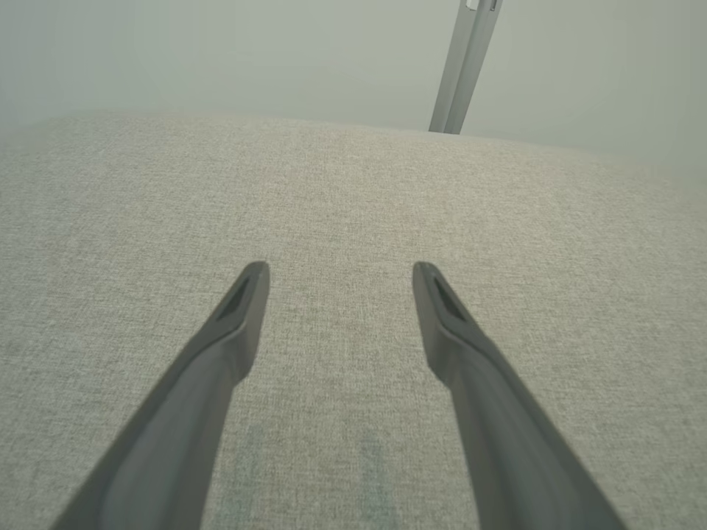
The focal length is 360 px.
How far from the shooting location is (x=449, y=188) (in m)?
0.30

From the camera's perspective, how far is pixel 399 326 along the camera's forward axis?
0.637 ft

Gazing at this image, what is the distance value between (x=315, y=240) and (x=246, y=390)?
106mm

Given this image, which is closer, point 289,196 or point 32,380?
point 32,380

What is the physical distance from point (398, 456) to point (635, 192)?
0.35 meters

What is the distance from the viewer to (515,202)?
295mm

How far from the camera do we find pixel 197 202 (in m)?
0.25

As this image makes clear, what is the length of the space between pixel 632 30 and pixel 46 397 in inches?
36.13

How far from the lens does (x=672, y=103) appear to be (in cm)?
71.2

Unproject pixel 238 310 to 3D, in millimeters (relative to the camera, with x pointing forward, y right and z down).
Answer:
(84, -27, 11)

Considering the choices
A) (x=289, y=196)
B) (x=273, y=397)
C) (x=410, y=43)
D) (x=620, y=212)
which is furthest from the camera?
(x=410, y=43)

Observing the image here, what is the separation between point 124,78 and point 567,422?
833mm

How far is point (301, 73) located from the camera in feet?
2.13

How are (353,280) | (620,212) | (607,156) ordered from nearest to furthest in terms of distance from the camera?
1. (353,280)
2. (620,212)
3. (607,156)

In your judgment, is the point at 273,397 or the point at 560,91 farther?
the point at 560,91

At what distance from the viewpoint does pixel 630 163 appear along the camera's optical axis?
1.370ft

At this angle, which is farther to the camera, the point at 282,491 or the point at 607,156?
the point at 607,156

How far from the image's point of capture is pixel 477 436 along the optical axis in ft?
0.22

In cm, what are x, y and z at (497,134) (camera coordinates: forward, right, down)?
(75.1, 29.8, -27.1)

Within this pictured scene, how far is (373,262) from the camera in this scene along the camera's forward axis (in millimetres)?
226

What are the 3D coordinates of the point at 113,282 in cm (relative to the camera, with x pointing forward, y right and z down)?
(19.0, -13.2, 1.0)

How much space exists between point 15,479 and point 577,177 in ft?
1.47

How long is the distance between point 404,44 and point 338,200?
1.644 feet
